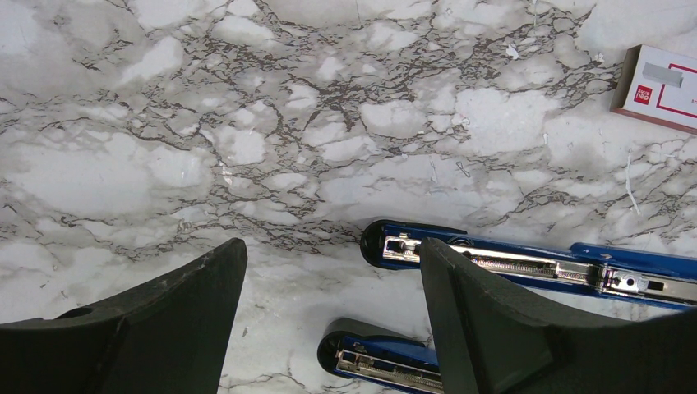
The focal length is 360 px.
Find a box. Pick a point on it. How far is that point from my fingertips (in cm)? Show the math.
Where the fingertips would meet: pixel (334, 246), depth ≈ 14.9 cm
Box: pixel (654, 98), depth ≈ 21.2 cm
Forward = object depth - fingertip depth = 21.2 - 14.9 = 6.3 cm
Right of the fingertips ≈ 19.0 cm
Down from the fingertips ≈ -8.1 cm
Total distance = √(forward² + right² + down²) = √(6.3² + 19.0² + (-8.1)²) = 21.6 cm
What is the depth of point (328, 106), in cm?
21.5
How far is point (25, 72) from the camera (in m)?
0.207
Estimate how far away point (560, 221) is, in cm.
22.8
